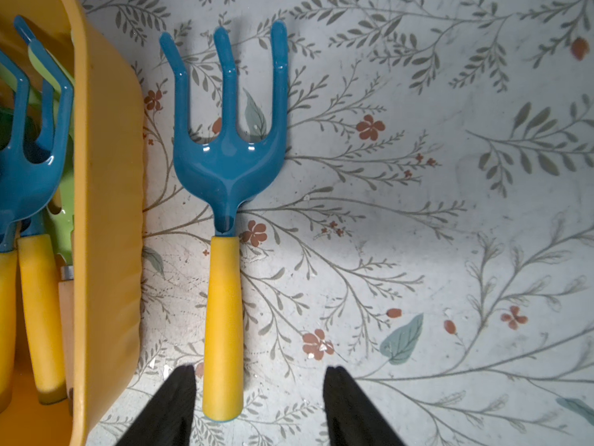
Along the camera's viewing axis, the yellow handle at (224, 334) is 16 cm out.
To reach the yellow handle at (224, 334), the hand has to go left.
